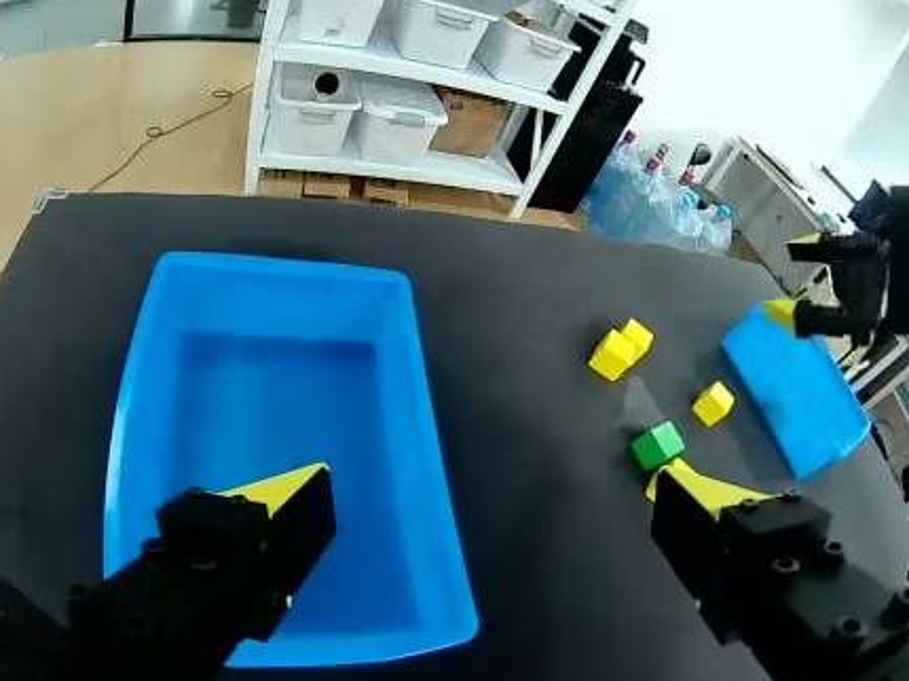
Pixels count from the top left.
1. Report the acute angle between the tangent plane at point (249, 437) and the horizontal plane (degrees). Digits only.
1
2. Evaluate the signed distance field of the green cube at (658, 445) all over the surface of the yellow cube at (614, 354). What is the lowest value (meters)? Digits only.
0.064
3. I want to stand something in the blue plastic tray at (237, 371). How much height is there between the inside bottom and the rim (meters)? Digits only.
0.069
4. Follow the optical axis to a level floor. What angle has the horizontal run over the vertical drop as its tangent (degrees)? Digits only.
42
